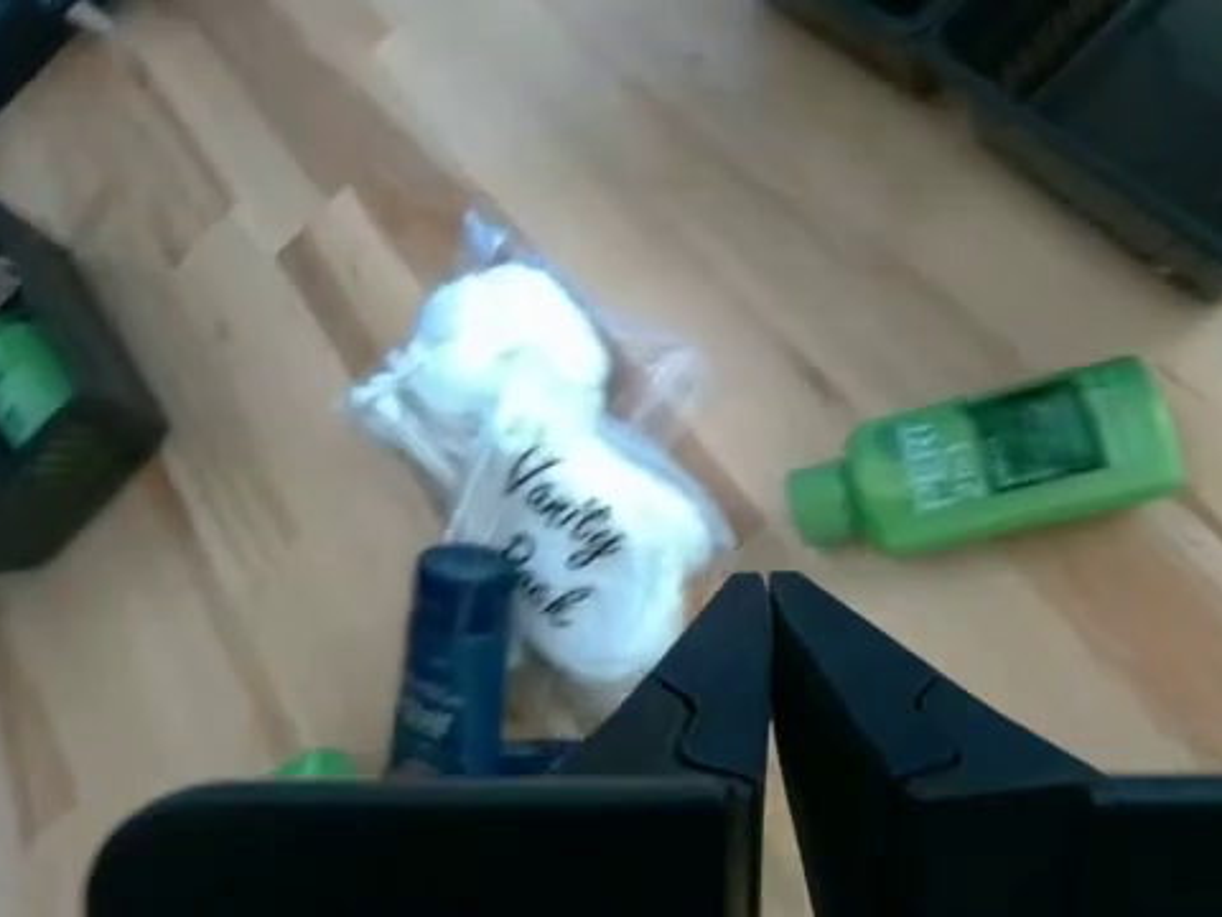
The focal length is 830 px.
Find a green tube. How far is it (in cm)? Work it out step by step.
Location: (1052, 449)
Edges: (795, 515), (1173, 420)
Apparent size = sqrt((1173 - 795)^2 + (515 - 420)^2) = 390 px
Real size: about 9.5 cm
Depth = focal length * real size / apparent size = 830 * 9.5 / 390 = 20.2 cm
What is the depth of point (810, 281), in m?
0.264
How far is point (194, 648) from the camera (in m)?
0.310
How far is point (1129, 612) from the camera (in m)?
0.213
